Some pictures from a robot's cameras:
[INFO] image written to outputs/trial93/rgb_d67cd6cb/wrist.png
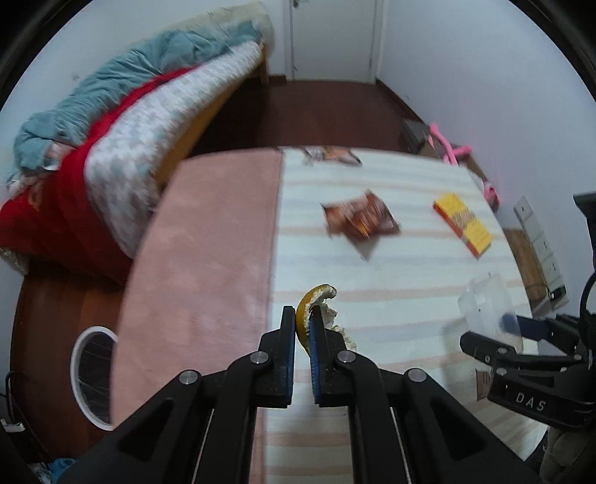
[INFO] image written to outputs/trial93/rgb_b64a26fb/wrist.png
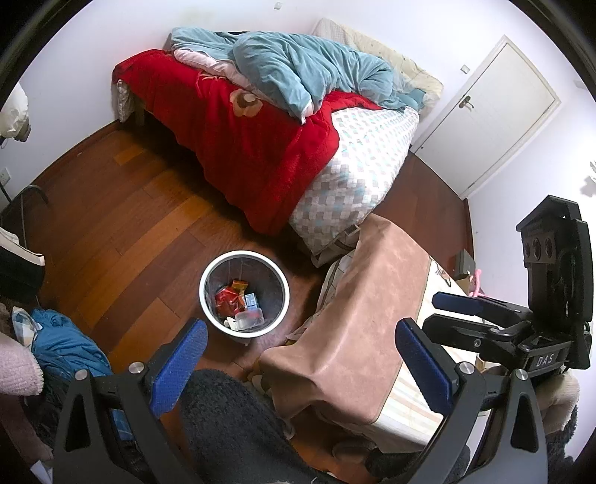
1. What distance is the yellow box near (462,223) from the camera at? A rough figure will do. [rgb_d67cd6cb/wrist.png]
0.26 m.
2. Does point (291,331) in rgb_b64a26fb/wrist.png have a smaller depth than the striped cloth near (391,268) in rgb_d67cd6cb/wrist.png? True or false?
False.
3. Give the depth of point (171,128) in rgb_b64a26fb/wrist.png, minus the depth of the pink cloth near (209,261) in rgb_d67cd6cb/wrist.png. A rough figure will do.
0.55 m.
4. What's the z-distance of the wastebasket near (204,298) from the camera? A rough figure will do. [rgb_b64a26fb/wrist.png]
0.53 m.
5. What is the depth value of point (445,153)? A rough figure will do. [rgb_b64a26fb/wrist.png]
2.02 m.
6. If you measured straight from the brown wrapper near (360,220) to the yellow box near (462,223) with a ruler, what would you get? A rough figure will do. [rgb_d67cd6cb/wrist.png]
0.17 m.
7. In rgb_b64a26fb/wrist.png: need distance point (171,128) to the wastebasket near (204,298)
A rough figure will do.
0.80 m.
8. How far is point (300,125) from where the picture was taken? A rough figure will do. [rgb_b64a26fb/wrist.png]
0.62 m.
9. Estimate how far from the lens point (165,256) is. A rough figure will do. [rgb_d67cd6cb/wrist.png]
0.25 m.
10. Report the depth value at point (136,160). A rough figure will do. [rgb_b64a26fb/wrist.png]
0.90 m.
